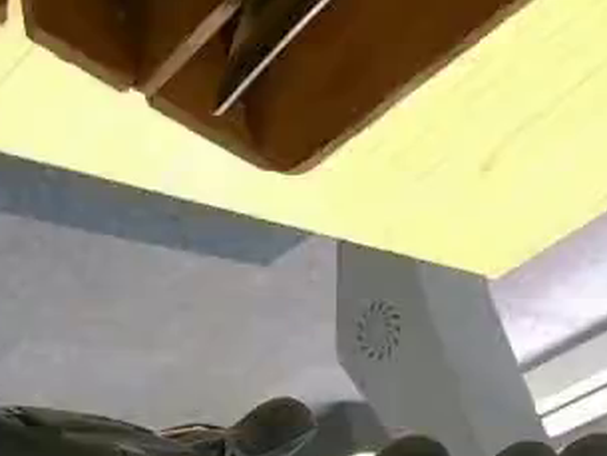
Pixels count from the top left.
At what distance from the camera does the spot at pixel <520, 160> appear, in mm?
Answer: ~479 millimetres.
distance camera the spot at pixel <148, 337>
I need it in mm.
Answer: ~2609 millimetres.
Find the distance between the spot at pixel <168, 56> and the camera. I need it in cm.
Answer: ~17.3 centimetres.
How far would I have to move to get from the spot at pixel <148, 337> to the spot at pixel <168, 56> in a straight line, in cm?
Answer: ~249.7 centimetres.
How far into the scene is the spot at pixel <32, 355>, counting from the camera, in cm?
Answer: ~252.6 centimetres.
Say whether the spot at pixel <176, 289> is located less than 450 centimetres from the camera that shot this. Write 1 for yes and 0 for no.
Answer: 1
